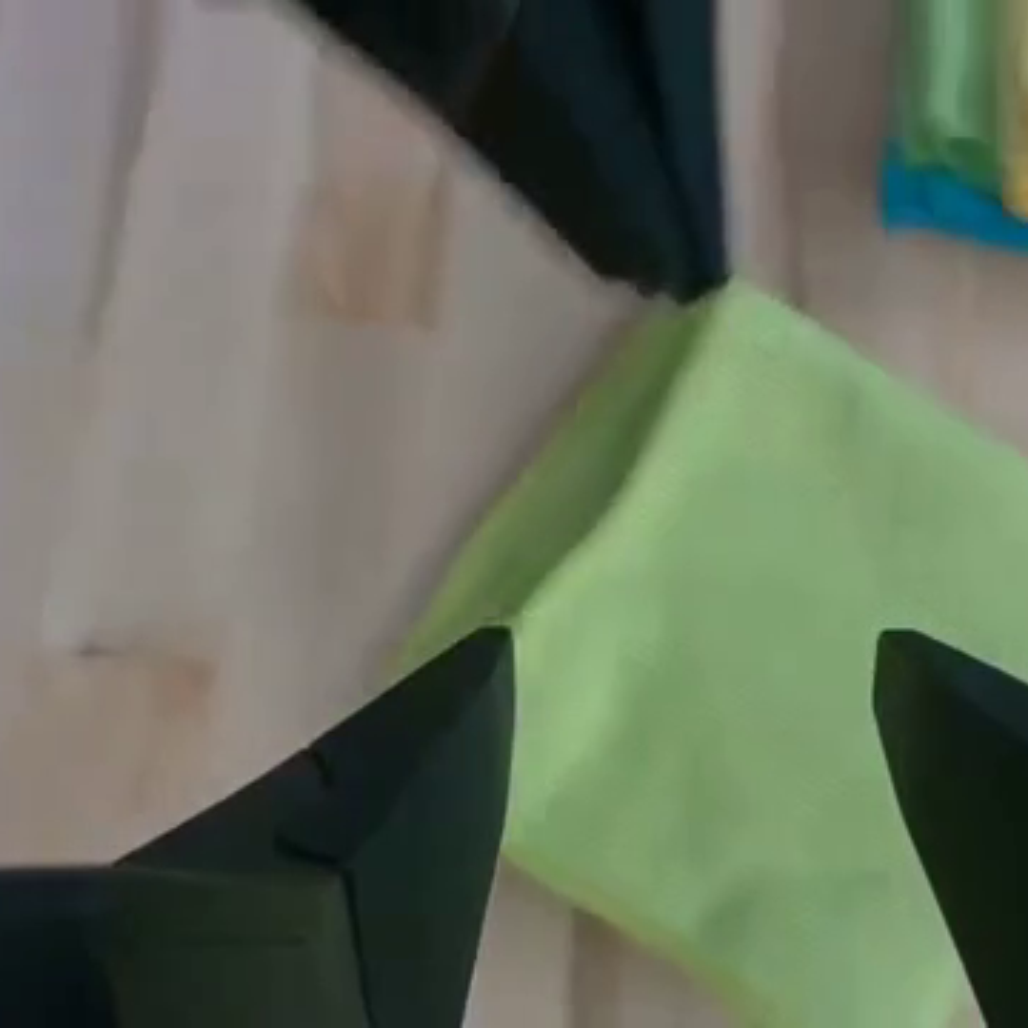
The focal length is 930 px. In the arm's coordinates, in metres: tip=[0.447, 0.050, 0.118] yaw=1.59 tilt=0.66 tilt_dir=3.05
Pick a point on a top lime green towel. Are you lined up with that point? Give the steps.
Top lime green towel: pixel (761, 509)
Spot straight below the gripper: (632, 735)
Gap right in the image ≈ 0.034 m
Gap up in the image ≈ 0.059 m
Image right, in the arm's axes = (cos(yaw), sin(yaw)) = (cos(1.59), sin(1.59)) = (-0.019, 1.000)
Image up, in the arm's axes = (-sin(yaw), cos(yaw)) = (-1.000, -0.019)
Move = gap right * image right + gap up * image up = 0.034 * (-0.019, 1.000) + 0.059 * (-1.000, -0.019) = (-0.060, 0.033) m
New position = tip + move = (0.447, 0.050) + (-0.060, 0.033) = (0.387, 0.083) m
Length of the move = sqrt((-0.060)^2 + 0.033^2) = 0.068 m
Lined up (within 0.02 m)? 0.068 >= 0.02, so no
